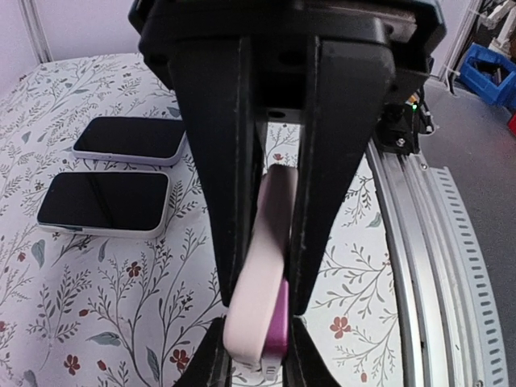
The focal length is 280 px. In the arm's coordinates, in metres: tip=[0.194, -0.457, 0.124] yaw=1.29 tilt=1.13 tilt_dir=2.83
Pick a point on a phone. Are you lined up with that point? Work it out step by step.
Phone: pixel (124, 205)
Going straight down, the gripper lands at: (256, 328)
Error right in the image ≈ -0.124 m
Error up in the image ≈ 0.128 m
Image right, in the arm's axes = (cos(yaw), sin(yaw)) = (cos(1.29), sin(1.29)) = (0.277, 0.961)
Image up, in the arm's axes = (-sin(yaw), cos(yaw)) = (-0.961, 0.277)
Move = error right × image right + error up × image up = -0.124 × (0.277, 0.961) + 0.128 × (-0.961, 0.277) = (-0.157, -0.084) m
Target = tip + move = (0.194, -0.457) + (-0.157, -0.084) = (0.037, -0.541) m
Length of the move = √((-0.157)² + (-0.084)²) = 0.178 m
Lined up (within 0.02 m)? 0.178 ≥ 0.02, so no
